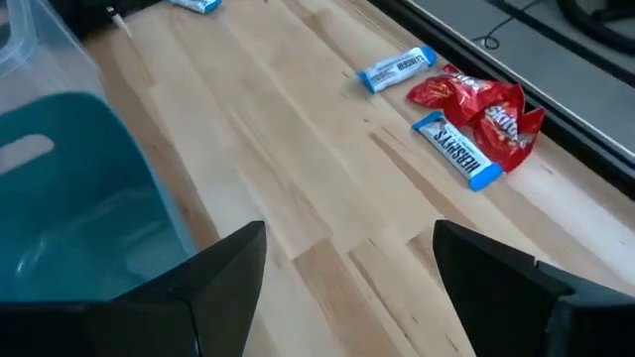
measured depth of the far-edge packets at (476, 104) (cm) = 32.0
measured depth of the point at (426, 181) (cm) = 30.9
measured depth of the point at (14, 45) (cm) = 22.8
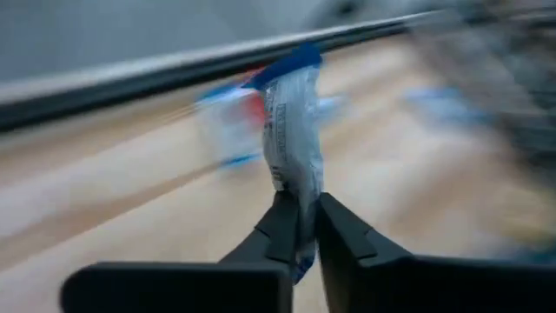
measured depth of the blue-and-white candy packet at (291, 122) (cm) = 9.9
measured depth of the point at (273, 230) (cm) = 7.3
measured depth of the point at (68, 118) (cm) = 23.8
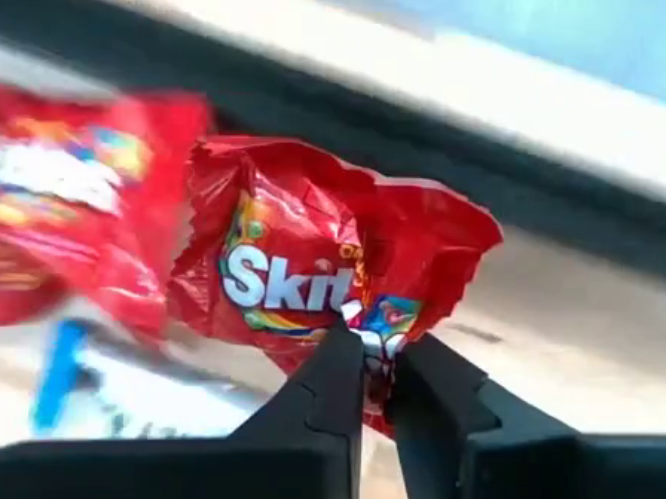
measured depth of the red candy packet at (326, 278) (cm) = 10.7
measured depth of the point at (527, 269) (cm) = 14.1
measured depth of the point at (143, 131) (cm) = 12.5
